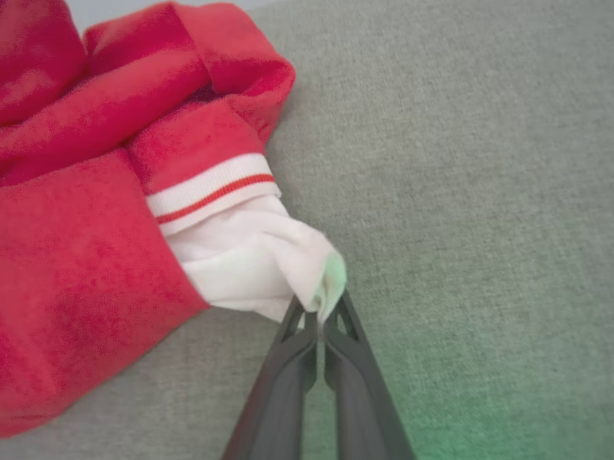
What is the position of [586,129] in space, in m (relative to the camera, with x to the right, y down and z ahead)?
(0.110, -0.039, 0.129)

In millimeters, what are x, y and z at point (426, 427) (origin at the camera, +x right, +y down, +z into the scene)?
(34, 56, 94)

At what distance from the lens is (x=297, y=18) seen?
0.626 ft

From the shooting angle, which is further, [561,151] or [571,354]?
[561,151]

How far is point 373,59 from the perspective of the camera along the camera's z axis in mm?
163

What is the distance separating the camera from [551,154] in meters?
0.13

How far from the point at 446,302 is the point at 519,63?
0.388 ft

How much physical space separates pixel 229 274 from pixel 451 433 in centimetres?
7.9

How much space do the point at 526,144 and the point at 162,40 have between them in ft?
0.49

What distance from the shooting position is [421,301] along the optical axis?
0.11 meters

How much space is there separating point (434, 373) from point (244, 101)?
11.4cm

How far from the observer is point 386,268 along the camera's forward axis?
0.378 ft

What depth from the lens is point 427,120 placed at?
141mm

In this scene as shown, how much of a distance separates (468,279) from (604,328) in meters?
0.04

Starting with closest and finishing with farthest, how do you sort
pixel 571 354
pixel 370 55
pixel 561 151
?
pixel 571 354, pixel 561 151, pixel 370 55

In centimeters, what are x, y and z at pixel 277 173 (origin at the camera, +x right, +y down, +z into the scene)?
(-1.2, -2.3, 13.9)

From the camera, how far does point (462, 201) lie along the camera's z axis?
122 millimetres

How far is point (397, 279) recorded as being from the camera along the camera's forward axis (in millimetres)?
113

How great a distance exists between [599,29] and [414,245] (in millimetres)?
149

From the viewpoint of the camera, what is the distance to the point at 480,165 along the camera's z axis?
0.420ft

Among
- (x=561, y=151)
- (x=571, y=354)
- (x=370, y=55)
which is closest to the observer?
(x=571, y=354)

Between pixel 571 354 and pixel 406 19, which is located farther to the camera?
pixel 406 19

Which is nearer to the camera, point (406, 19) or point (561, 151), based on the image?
point (561, 151)
